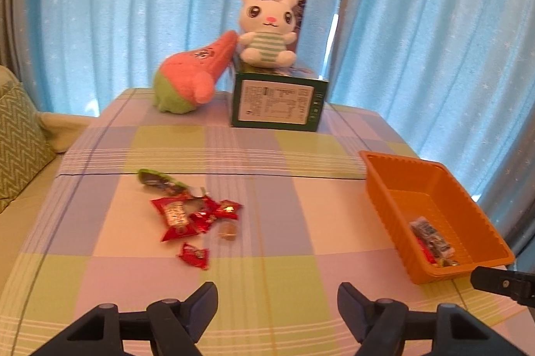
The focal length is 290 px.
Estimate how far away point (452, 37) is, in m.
0.672
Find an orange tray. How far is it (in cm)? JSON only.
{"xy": [405, 188], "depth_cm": 54.4}
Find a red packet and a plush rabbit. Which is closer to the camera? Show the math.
Red packet: pixel (194, 256), depth ≈ 33.3 cm
Plush rabbit: pixel (268, 22), depth ≈ 50.1 cm
Depths: 33.3 < 50.1
Answer: red packet
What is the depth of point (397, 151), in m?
0.682
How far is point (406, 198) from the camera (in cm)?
53.2
